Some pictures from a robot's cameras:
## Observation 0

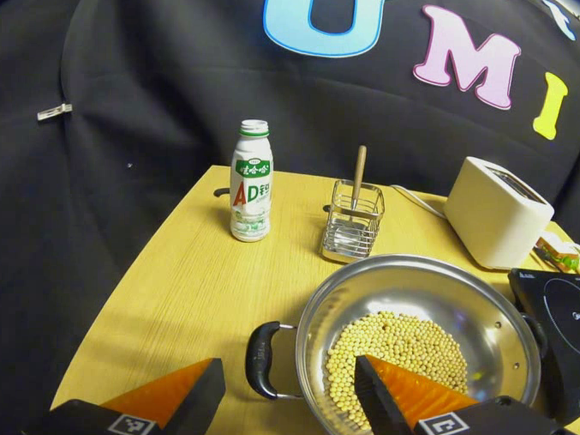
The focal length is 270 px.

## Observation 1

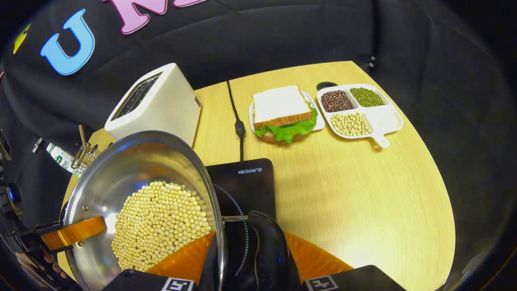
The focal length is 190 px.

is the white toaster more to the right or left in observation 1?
Left.
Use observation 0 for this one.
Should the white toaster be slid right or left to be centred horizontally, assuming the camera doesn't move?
Left.
